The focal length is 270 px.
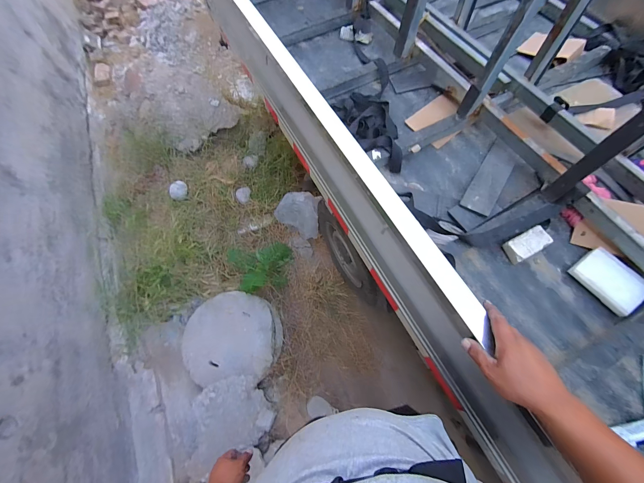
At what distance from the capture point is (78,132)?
161.0 cm

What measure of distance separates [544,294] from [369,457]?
798 millimetres

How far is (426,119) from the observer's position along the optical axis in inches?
42.91

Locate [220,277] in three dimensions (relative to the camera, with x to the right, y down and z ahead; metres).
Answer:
(-0.538, 0.190, 1.443)

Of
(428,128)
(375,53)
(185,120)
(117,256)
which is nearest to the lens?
(428,128)

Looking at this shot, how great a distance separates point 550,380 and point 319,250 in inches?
51.52

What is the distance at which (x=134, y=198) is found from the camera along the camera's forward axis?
5.315ft

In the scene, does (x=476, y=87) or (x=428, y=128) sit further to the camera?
(x=428, y=128)

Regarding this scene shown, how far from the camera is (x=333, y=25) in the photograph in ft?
4.377

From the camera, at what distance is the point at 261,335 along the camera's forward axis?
1312 mm

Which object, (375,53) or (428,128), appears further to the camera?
(375,53)

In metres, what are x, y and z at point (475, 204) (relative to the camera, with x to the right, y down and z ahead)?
(0.520, -0.125, 0.924)

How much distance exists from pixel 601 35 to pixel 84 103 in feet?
9.366

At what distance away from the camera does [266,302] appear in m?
1.407

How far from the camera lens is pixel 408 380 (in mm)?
1319

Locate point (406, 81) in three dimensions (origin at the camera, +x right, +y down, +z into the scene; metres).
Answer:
(0.381, -0.719, 1.227)

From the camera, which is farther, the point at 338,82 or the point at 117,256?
the point at 117,256

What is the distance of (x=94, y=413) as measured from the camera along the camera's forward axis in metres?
0.990

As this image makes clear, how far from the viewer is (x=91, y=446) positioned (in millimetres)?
940

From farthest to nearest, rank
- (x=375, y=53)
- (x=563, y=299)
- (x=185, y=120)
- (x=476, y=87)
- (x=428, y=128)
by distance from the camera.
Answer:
(x=185, y=120) > (x=375, y=53) > (x=428, y=128) > (x=476, y=87) > (x=563, y=299)

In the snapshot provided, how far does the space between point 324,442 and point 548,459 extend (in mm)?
460

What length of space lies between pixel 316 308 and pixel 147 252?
90.9 cm

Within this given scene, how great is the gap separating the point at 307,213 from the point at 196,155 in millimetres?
894
